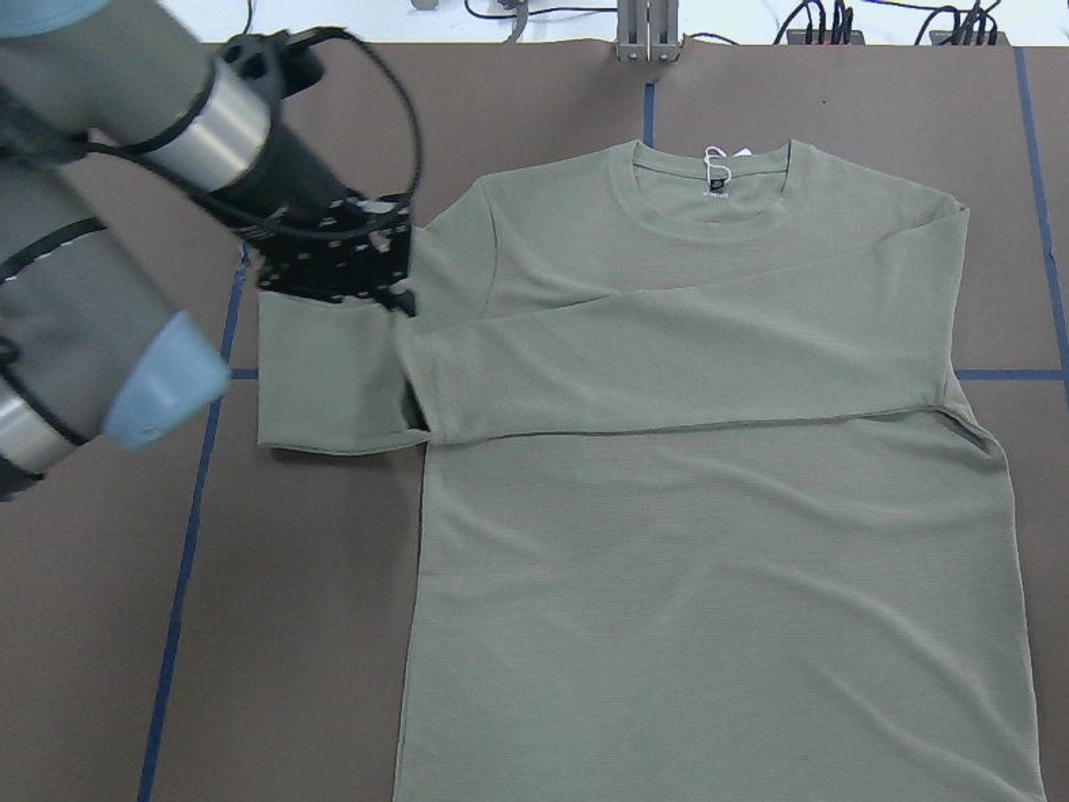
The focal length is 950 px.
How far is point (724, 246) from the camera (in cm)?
94.5
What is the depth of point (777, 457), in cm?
86.7
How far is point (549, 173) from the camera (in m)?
0.975
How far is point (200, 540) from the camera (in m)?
0.830
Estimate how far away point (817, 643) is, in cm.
80.7
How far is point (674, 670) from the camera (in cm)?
79.7
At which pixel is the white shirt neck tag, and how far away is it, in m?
(716, 174), 0.975 m
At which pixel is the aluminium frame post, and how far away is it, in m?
(648, 30), 0.992 m
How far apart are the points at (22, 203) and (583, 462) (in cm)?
47.0
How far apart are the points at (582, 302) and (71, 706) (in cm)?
56.2
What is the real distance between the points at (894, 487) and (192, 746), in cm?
63.4
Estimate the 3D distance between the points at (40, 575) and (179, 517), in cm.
12.2
